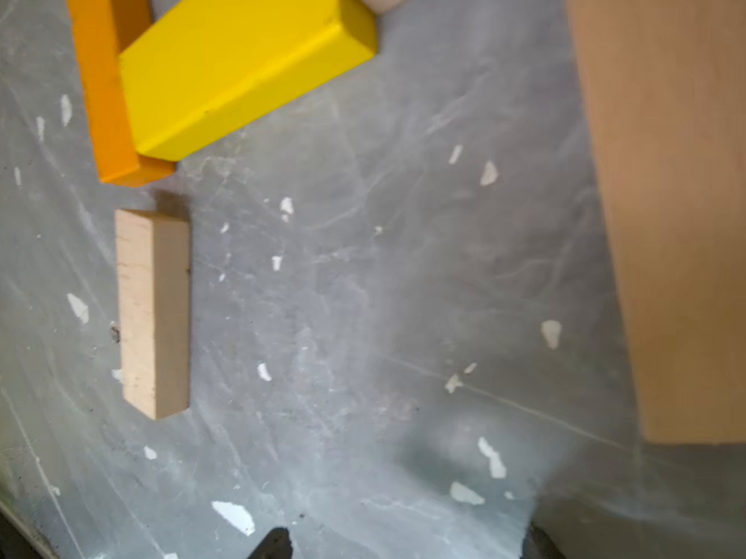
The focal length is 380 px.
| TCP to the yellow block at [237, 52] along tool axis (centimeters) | 6 |
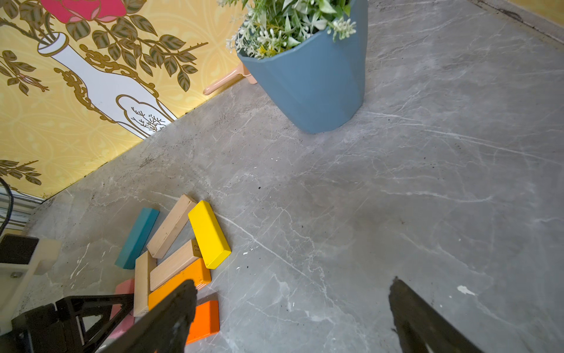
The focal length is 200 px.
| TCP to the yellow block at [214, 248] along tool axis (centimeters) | 12 |
